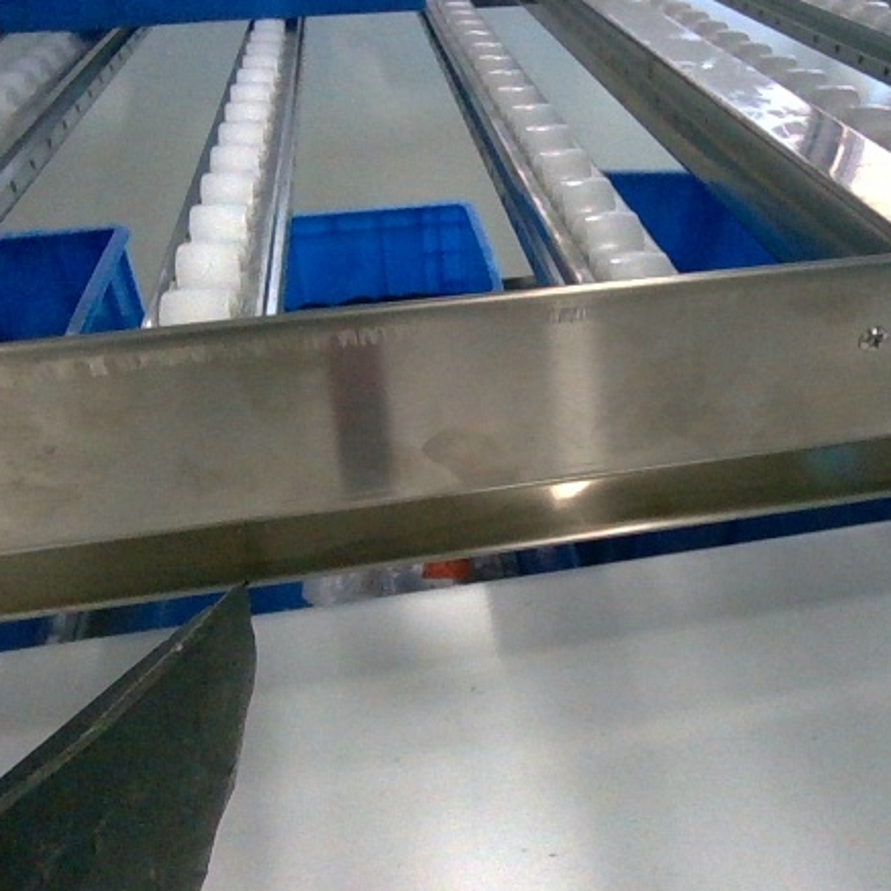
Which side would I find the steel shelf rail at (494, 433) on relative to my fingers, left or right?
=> left
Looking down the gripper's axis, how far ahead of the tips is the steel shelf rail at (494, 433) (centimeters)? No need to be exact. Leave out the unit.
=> 13
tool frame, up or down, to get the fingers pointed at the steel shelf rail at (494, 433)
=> down
